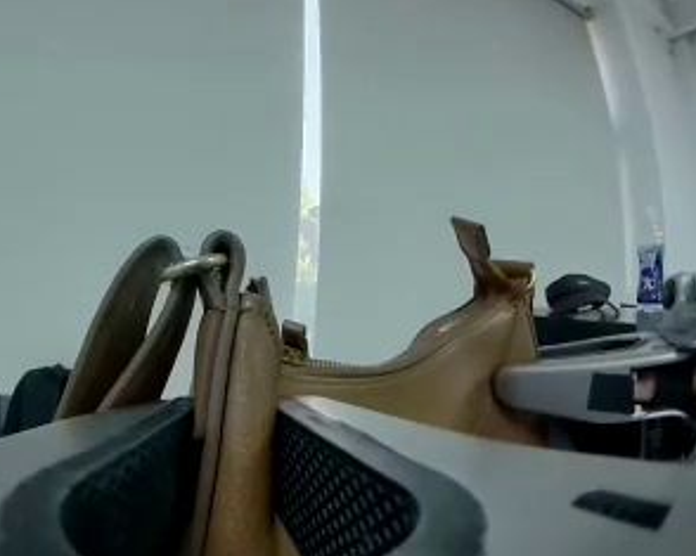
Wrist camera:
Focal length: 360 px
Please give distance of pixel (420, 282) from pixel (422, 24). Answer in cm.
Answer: 89.6
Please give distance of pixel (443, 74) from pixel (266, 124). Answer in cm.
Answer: 69.6
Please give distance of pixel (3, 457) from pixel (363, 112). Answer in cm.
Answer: 110.4
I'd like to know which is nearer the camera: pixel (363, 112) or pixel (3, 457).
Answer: pixel (3, 457)
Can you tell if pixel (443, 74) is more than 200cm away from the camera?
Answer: no
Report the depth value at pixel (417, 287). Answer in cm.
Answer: 111.6
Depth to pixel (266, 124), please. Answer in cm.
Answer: 88.3
